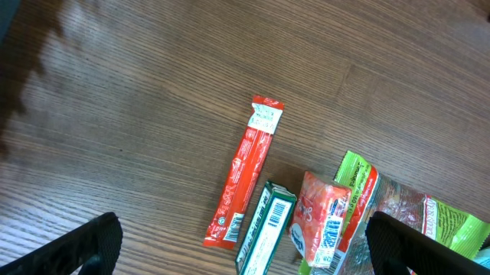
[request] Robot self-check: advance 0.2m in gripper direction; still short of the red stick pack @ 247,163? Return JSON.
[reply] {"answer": false}
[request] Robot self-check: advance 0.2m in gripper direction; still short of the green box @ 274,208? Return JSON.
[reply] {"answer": false}
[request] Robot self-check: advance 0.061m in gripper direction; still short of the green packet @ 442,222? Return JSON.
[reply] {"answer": true}
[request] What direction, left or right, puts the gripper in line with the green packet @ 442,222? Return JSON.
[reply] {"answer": "right"}
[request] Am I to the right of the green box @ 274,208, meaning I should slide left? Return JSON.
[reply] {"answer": false}
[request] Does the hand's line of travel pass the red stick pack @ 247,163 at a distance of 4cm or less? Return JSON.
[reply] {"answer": false}
